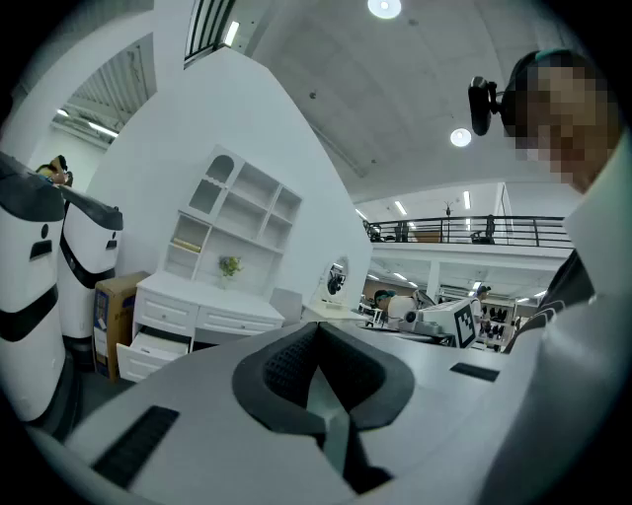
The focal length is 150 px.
* **3D dist the point at 345,308 to the point at 276,181:** 2.1 m.
* **depth of the point at 211,159:** 1.0 m.
* **farther from camera (the point at 276,181 vs the point at 288,303):** The point at 288,303.
